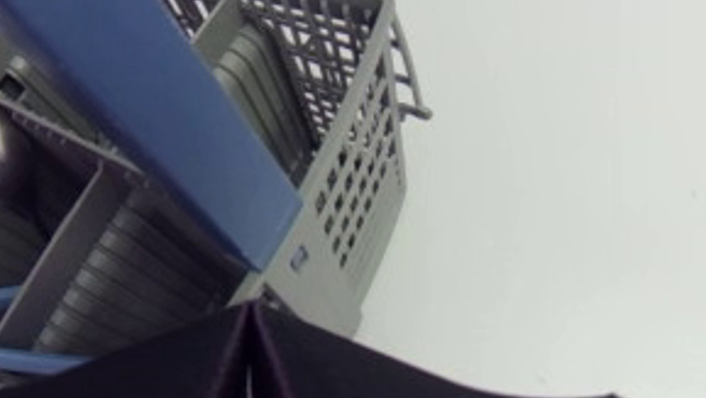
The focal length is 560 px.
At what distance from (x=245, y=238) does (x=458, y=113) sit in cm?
18.5

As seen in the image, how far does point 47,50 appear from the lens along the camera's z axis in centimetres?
5.6

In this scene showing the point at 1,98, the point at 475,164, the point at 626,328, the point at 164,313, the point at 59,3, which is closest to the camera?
the point at 59,3

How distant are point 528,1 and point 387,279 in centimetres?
17.4

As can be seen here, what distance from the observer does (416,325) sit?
224mm

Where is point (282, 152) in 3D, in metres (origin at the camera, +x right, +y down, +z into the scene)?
(-0.027, -0.018, 0.214)

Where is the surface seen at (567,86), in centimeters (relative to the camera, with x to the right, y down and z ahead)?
(10.9, -5.4, 26.0)

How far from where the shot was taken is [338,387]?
2.42 inches

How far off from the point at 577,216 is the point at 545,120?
5.0cm

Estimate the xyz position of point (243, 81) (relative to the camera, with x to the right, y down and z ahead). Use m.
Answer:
(-0.036, -0.039, 0.180)

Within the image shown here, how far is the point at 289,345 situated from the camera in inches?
3.00

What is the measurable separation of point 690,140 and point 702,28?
3.14 inches

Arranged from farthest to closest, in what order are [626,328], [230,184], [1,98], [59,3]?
[626,328], [1,98], [230,184], [59,3]

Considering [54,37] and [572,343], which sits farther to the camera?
[572,343]

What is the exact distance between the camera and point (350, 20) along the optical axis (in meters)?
0.157

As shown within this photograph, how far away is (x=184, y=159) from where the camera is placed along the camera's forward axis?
0.077 meters

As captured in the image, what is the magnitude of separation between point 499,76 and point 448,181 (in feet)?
0.211

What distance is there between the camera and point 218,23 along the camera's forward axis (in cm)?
16.8

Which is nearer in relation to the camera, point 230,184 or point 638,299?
point 230,184

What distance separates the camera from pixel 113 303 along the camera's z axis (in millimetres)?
158

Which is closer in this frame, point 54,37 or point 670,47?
point 54,37

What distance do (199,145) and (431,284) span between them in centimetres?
16.7

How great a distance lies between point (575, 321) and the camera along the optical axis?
21.4cm
